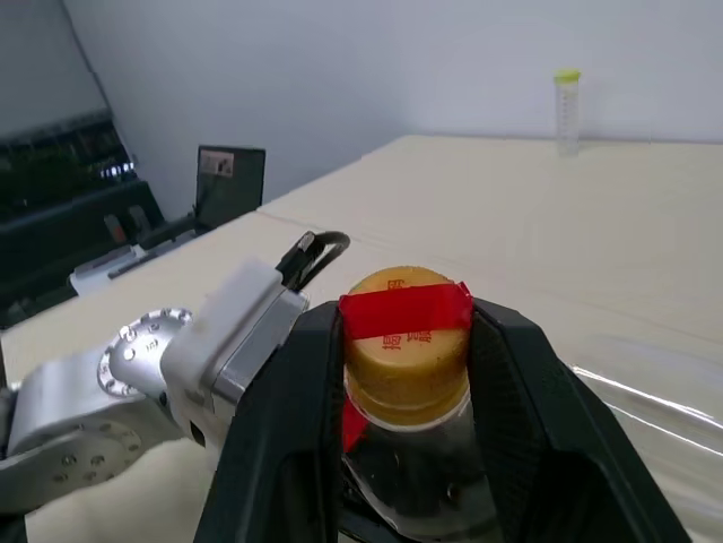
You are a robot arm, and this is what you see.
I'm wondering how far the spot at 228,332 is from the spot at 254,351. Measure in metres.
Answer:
0.010 meters
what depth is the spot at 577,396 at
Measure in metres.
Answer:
0.064 meters
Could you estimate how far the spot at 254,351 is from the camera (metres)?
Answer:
0.139 meters
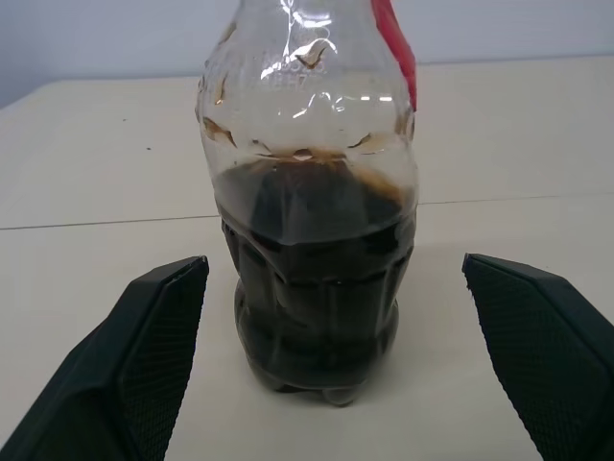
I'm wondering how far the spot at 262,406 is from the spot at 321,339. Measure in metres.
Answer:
0.042 meters
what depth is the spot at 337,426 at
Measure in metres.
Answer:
0.139 meters
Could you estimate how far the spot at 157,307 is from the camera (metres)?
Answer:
0.070 meters
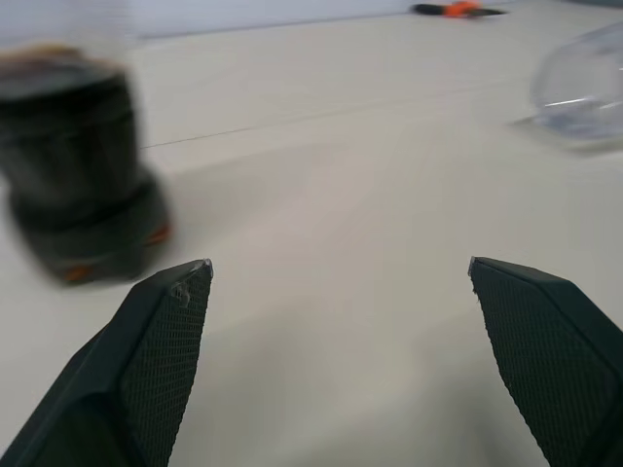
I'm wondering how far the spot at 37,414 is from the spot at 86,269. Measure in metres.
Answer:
0.111 meters
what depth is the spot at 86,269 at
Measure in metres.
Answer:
0.154 meters
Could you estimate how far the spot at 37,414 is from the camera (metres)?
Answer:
0.056 meters
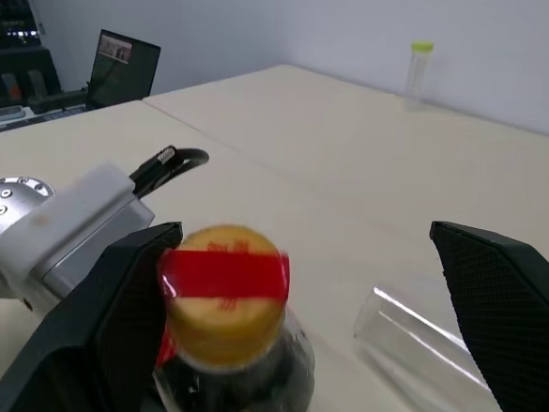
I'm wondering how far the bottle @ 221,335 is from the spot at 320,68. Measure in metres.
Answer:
0.804 meters
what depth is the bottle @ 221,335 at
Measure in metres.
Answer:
0.082 meters
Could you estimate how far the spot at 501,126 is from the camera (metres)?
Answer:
0.588 meters
